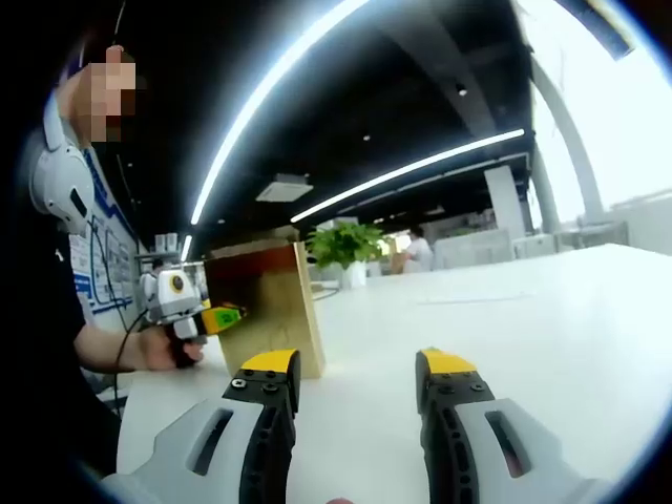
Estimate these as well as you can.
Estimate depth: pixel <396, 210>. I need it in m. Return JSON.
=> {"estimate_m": 5.46}
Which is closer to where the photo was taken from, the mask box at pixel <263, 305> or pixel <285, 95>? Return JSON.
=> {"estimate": "mask box at pixel <263, 305>"}
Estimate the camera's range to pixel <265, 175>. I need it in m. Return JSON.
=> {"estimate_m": 3.69}
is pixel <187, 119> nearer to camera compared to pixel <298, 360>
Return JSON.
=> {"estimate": false}
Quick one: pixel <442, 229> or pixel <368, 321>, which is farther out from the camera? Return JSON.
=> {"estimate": "pixel <442, 229>"}
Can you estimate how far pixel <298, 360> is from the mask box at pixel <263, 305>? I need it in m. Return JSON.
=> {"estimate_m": 0.11}
